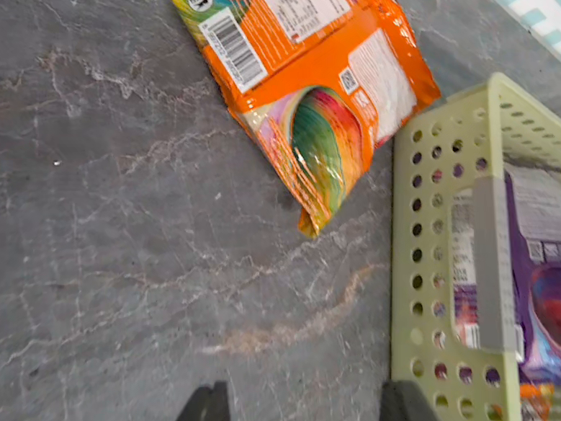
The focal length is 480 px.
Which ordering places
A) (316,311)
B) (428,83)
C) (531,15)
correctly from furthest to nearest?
(531,15), (428,83), (316,311)

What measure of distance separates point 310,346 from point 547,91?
440 mm

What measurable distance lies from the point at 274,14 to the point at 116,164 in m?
0.11

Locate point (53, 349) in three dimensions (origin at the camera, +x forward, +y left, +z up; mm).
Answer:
(190, 83, -46)

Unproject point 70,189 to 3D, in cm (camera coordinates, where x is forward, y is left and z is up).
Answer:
(19.8, 8.4, 0.9)

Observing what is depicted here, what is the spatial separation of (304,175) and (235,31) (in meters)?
0.07

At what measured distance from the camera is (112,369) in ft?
0.66

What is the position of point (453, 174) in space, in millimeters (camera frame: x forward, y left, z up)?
(286, -104, 21)

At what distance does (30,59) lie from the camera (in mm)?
193

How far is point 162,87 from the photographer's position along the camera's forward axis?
0.23m

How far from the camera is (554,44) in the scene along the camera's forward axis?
63.0cm

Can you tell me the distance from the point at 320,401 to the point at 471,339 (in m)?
0.08

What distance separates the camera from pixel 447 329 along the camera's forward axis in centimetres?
27.1

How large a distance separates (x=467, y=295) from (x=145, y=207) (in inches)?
6.72

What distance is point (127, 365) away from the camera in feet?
0.67

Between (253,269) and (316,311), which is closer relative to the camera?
(253,269)

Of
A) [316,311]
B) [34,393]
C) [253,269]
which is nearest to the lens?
[34,393]

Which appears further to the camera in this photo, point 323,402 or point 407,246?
point 407,246

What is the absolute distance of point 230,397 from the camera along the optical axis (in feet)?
0.77

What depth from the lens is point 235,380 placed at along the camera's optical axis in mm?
236

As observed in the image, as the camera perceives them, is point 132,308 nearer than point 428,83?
Yes

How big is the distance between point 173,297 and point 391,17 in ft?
0.73

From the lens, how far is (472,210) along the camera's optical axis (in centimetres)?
26.8
